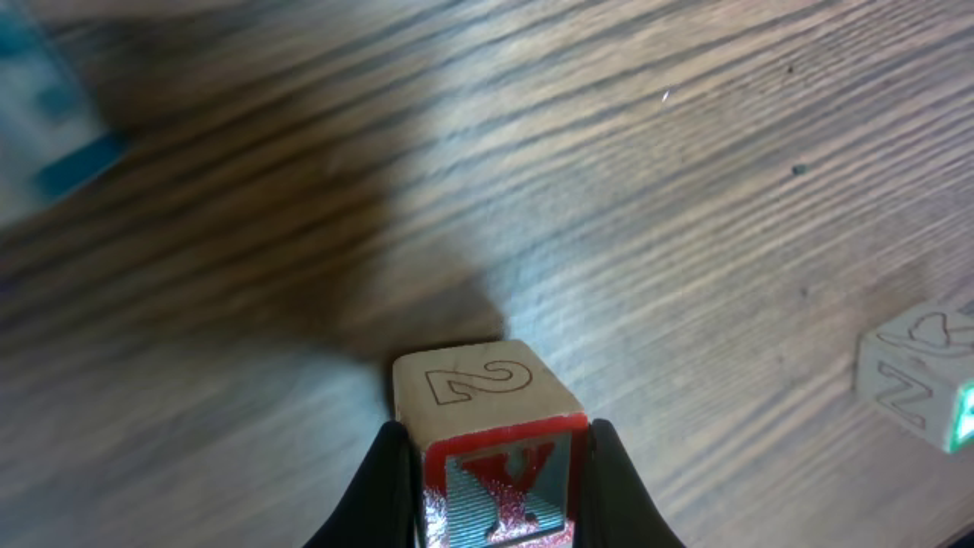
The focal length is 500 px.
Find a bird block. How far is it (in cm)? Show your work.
Location: (495, 420)
Opposite edges: (420, 454), (585, 439)
Size in pixels = sqrt((585 - 420)^2 + (454 - 439)^2) = 166 px
Real size ≈ 2.9 cm
Depth = focal length * real size / size in pixels = 500 * 2.9 / 166 = 8.7 cm
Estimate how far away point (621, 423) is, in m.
0.14
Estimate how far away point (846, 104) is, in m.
0.12
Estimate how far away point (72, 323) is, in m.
0.08
